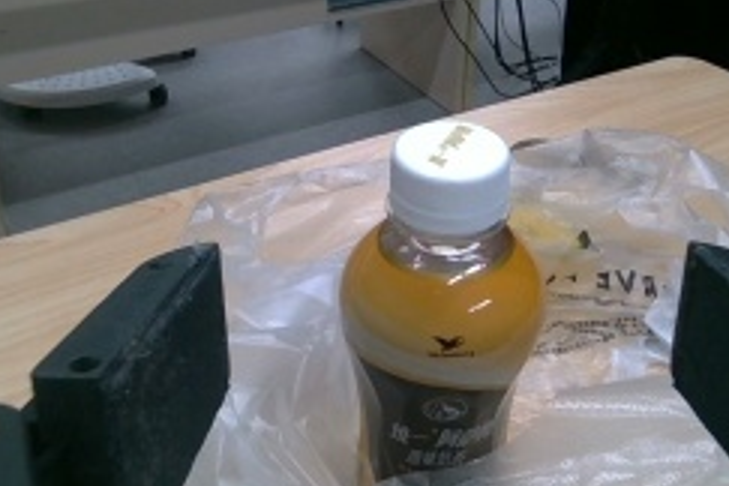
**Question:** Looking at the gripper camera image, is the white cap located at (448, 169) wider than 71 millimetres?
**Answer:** no

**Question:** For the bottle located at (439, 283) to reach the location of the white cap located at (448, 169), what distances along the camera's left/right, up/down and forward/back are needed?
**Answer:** right 1 millimetre / up 28 millimetres / back 12 millimetres

